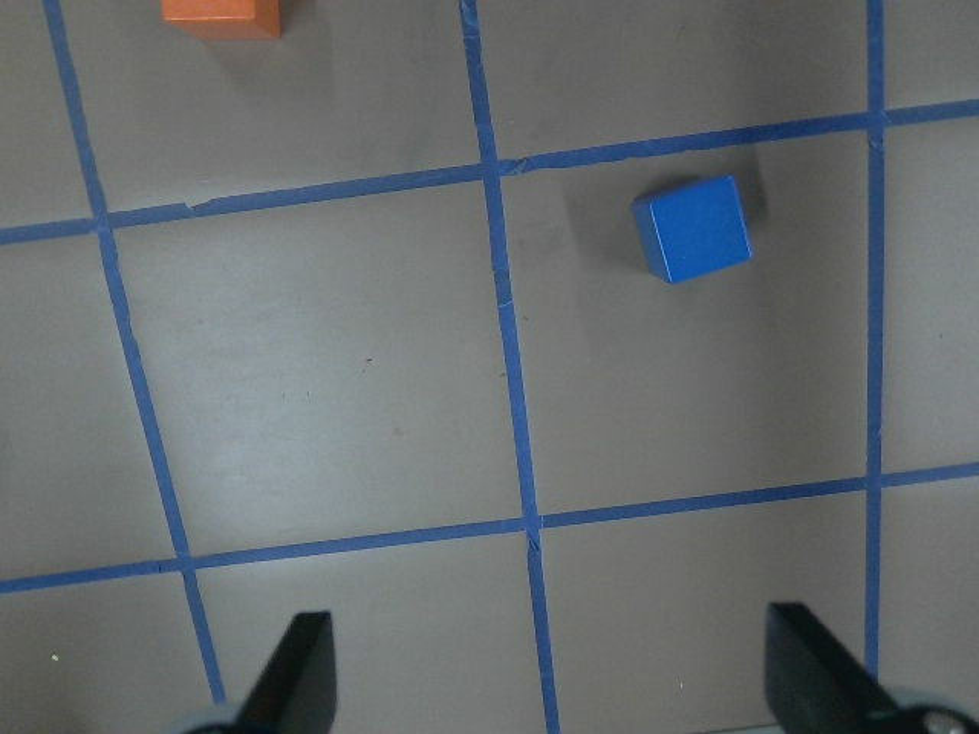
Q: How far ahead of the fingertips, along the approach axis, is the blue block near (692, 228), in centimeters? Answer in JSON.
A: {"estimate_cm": 24.9}
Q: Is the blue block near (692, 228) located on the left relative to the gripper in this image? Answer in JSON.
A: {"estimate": false}
